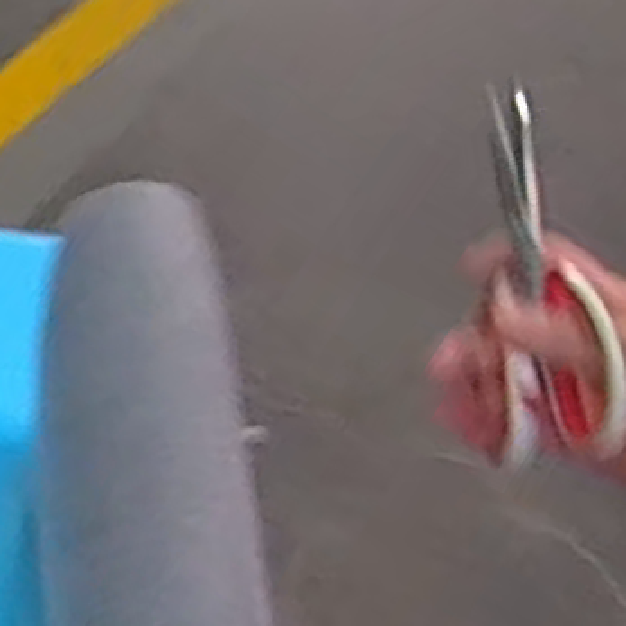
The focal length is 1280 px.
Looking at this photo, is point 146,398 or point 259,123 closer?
point 146,398

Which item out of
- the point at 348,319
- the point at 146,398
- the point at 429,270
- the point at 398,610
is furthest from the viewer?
the point at 429,270

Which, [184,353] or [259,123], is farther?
[259,123]

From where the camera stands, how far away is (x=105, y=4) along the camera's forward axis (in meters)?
2.056

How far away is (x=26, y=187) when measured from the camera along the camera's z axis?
175.4 centimetres

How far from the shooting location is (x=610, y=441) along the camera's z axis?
591 millimetres

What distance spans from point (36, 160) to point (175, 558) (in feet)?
4.302

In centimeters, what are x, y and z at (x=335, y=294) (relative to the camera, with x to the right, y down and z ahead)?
(3.0, -2.5, 174.1)

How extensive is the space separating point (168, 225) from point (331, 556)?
1.028m

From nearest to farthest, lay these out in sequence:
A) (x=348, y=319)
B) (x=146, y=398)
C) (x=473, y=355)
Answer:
1. (x=146, y=398)
2. (x=473, y=355)
3. (x=348, y=319)

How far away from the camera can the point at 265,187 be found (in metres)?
1.863

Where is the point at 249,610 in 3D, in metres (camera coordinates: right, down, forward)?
(-0.026, 0.121, 0.512)

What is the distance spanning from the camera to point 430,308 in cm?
177.2

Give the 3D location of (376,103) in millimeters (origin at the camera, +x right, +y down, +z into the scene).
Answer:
(92, -306, 1904)

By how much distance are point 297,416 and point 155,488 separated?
114.0cm

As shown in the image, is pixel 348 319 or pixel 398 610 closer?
pixel 398 610

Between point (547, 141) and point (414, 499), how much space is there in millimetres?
611

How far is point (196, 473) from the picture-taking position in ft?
1.770

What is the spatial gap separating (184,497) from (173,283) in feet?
0.357

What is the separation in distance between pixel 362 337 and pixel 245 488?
117.2 centimetres

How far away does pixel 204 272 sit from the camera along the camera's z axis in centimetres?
60.1

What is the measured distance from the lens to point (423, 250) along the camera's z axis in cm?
190.8

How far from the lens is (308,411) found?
166.7cm
